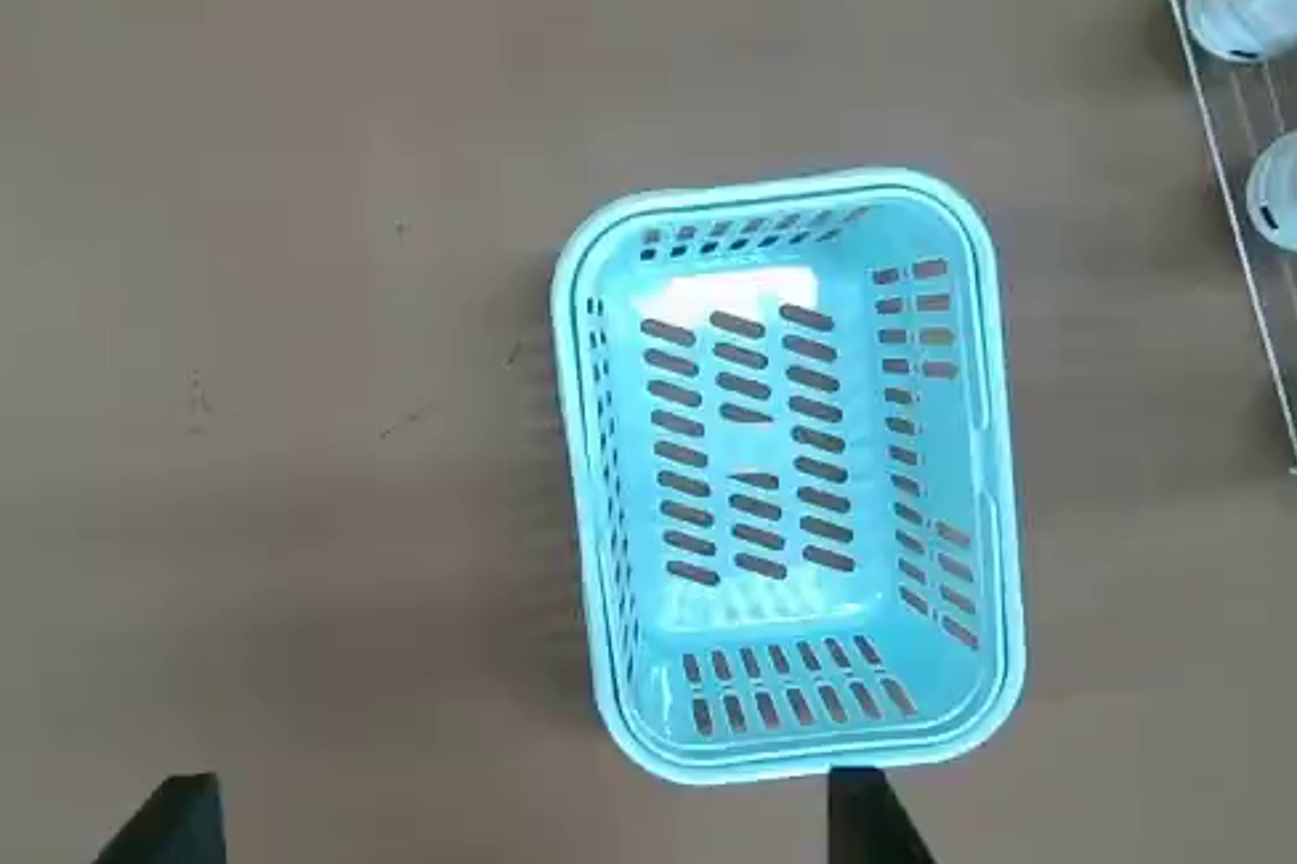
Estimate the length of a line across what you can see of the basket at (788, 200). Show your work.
Real size ≈ 19.8 cm
Edge pixels: (575, 500), (1011, 454)
Size in the image = √((1011 - 575)² + (500 - 454)²) = 438 px
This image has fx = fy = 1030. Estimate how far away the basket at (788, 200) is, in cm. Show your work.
Distance = focal length × real size / size in the image = 1030 × 19.8 / 438 = 46.6 cm
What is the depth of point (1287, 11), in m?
0.479
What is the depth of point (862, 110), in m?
0.606
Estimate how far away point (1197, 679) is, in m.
0.626
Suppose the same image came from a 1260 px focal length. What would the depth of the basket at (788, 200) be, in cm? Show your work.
Distance = focal length × real size / size in the image = 1260 × 19.8 / 438 = 57.0 cm
